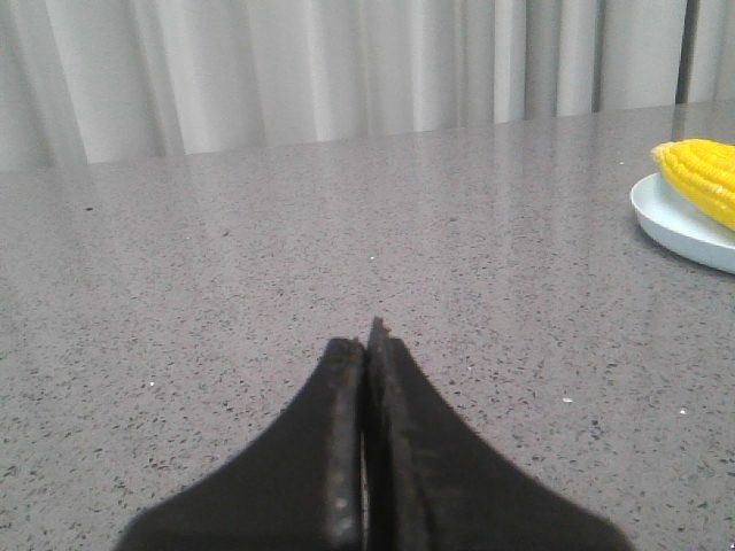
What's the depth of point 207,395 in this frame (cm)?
26.2 centimetres
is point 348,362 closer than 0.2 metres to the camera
yes
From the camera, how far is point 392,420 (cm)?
8.5 centimetres
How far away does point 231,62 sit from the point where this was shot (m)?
0.728 metres
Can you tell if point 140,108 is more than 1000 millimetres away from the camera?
no
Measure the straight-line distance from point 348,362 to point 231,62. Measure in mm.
696 millimetres
